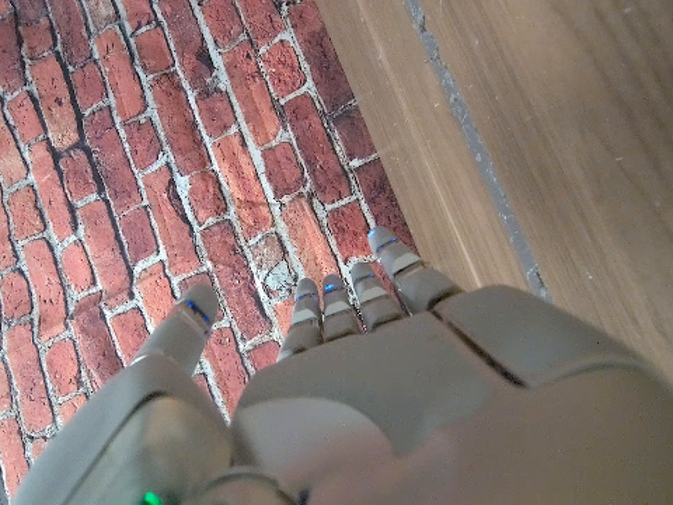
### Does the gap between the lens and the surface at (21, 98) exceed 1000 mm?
No.

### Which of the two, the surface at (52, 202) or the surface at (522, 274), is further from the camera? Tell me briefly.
That would be the surface at (52, 202).

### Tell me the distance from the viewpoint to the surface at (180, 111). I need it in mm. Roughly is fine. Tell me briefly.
Roughly 538 mm from the viewpoint.

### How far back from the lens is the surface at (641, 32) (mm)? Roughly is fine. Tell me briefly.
Around 131 mm.

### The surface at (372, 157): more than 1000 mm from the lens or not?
No.

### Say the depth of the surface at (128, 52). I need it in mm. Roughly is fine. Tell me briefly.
Its depth is about 552 mm.

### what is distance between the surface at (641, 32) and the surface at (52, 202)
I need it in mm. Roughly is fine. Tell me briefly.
The distance is about 751 mm.

